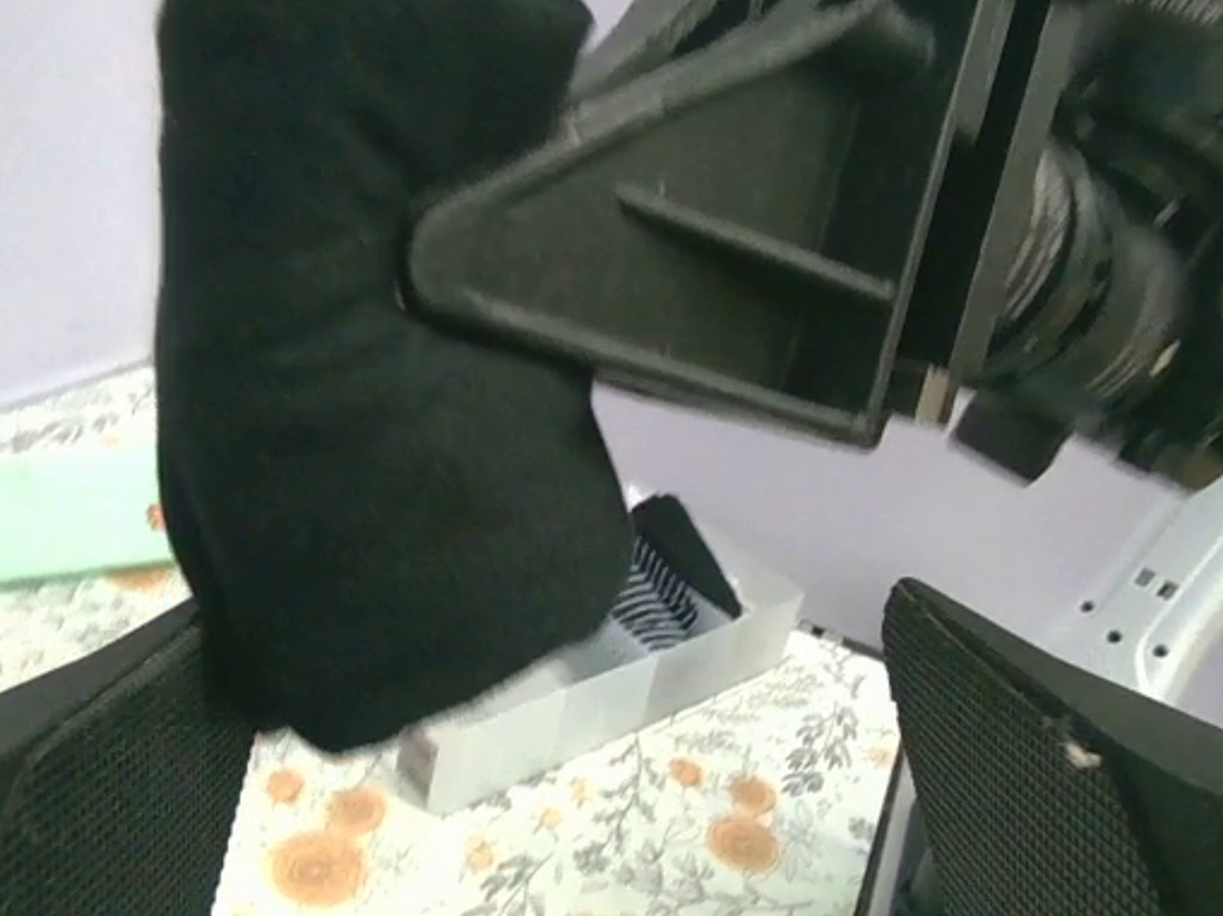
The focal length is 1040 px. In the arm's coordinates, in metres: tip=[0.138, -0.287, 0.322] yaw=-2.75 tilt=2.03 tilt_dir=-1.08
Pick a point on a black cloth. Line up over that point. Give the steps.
Black cloth: pixel (392, 491)
Going straight down, the gripper lands at: (583, 597)
Offset right in the picture ≈ -0.026 m
Offset up in the picture ≈ -0.024 m (measured in the arm's xy plane; from this camera angle, the point appears above the landing spot)
Picture right, in the arm's axes = (cos(yaw), sin(yaw)) = (cos(-2.75), sin(-2.75)) = (-0.924, -0.382)
Picture up, in the arm's axes = (-sin(yaw), cos(yaw)) = (0.382, -0.924)
Move = offset right × picture right + offset up × picture up = -0.026 × (-0.924, -0.382) + (-0.024) × (0.382, -0.924) = (0.015, 0.032) m
Goal = tip + move = (0.138, -0.287) + (0.015, 0.032) = (0.153, -0.255) m
Length of the move = √(0.015² + 0.032²) = 0.035 m
Lined up before moving (within 0.02 m)? 0.035 ≥ 0.02, so no
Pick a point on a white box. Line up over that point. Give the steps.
White box: pixel (604, 686)
Going straight down, the gripper lands at: (583, 597)
Offset right in the picture ≈ 0.055 m
Offset up in the picture ≈ 0.351 m (measured in the arm's xy plane; from this camera angle, the point appears below the landing spot)
Picture right, in the arm's axes = (cos(yaw), sin(yaw)) = (cos(-2.75), sin(-2.75)) = (-0.924, -0.382)
Picture up, in the arm's axes = (-sin(yaw), cos(yaw)) = (0.382, -0.924)
Move = offset right × picture right + offset up × picture up = 0.055 × (-0.924, -0.382) + 0.351 × (0.382, -0.924) = (0.083, -0.345) m
Goal = tip + move = (0.138, -0.287) + (0.083, -0.345) = (0.221, -0.632) m
Length of the move = √(0.083² + (-0.345)²) = 0.355 m
Lined up before moving (within 0.02 m)? 0.355 ≥ 0.02, so no
